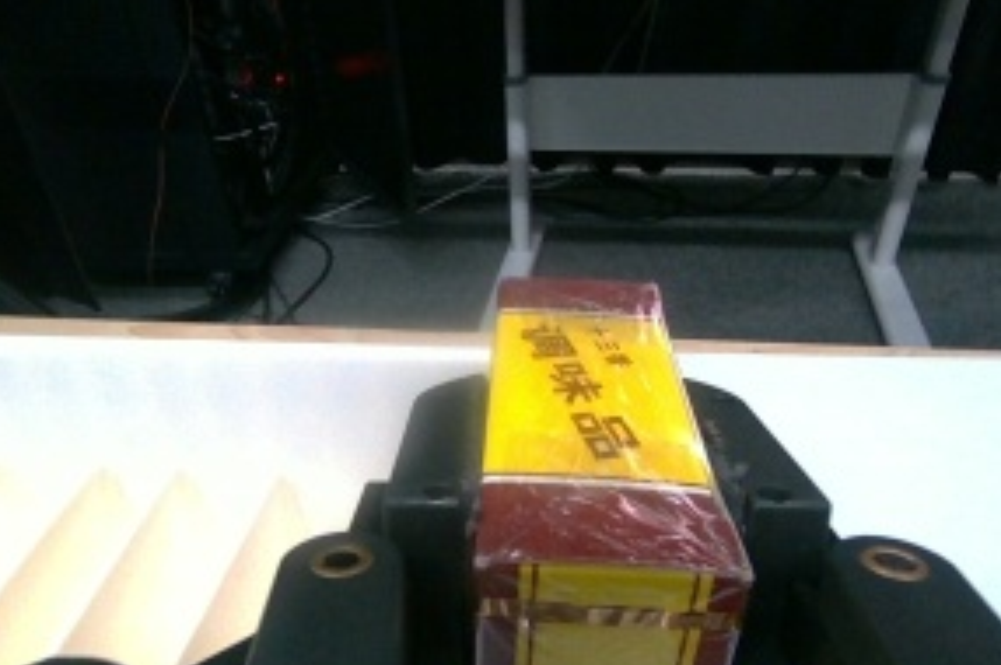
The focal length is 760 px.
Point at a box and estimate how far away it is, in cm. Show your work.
Location: (614, 568)
Endpoints: (477, 554), (743, 554)
Span in pixels = 743 - 477 = 266 px
Actual span ~ 2.3 cm
Depth = focal length * actual span / span in pixels = 760 * 2.3 / 266 = 6.6 cm
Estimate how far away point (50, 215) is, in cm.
132.4
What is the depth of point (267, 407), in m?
0.176
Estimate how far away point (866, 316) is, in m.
1.522
